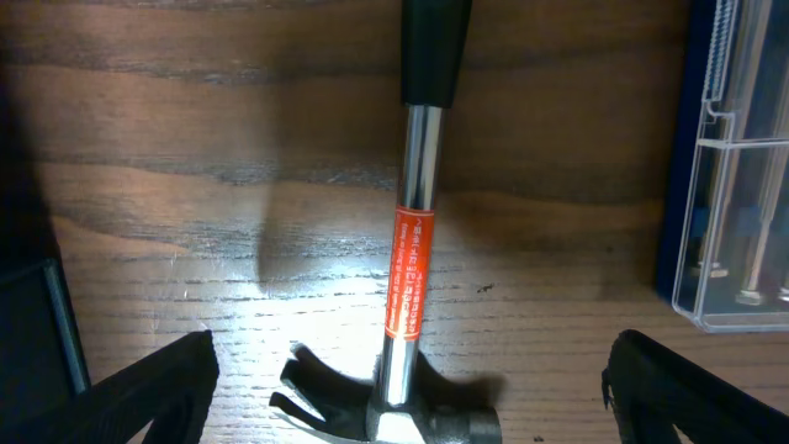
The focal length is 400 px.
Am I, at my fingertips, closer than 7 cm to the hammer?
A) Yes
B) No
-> A
